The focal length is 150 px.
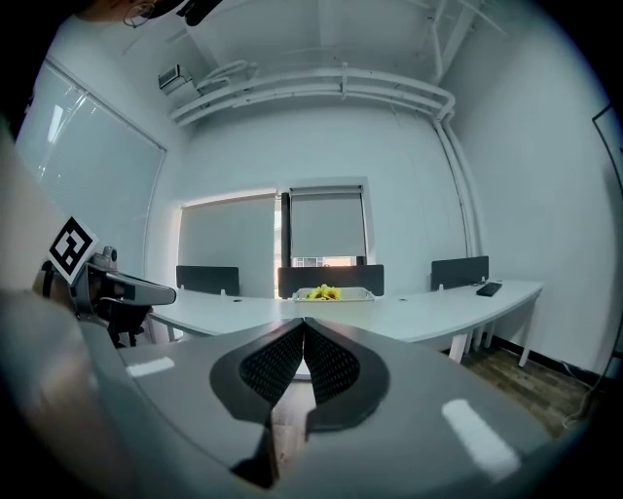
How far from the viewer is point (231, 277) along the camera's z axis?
1.132 metres

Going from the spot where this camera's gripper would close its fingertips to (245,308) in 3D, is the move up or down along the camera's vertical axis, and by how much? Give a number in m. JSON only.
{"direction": "down", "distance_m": 0.340}

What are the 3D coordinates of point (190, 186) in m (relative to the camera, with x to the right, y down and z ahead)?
(-1.372, -0.687, 1.347)

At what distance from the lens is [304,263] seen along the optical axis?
1408mm

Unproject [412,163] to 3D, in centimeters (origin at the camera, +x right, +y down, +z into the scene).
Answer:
(100.9, -82.1, 116.6)

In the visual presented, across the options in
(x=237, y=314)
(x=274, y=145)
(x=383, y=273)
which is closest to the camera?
(x=237, y=314)

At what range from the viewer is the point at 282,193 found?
1.453 meters

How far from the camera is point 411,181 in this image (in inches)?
45.23

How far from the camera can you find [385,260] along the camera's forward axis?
1.099 metres

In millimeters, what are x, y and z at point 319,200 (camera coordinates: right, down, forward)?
(95, -445, 1379)

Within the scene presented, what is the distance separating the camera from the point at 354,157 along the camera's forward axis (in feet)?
3.954

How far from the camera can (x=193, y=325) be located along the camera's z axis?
0.533m

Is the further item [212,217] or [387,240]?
[212,217]

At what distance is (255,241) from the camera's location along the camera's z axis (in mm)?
1332

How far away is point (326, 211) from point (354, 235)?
13.51 inches

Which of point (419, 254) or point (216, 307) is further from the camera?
point (419, 254)

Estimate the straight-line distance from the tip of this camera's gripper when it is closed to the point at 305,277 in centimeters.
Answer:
96.7

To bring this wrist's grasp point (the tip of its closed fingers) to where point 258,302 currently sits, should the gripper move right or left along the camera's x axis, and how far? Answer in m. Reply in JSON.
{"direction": "left", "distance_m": 0.365}

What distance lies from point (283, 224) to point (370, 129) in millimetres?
1359

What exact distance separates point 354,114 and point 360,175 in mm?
846

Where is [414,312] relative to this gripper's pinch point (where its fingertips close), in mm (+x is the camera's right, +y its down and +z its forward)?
(574, 305, 557)

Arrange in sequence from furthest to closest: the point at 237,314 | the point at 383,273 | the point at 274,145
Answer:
the point at 274,145, the point at 383,273, the point at 237,314

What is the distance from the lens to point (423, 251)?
1.085m

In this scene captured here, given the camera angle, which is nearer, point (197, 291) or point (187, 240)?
point (197, 291)

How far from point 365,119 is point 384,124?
0.221 meters

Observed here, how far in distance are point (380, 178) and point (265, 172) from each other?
1048mm

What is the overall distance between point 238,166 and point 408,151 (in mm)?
1741
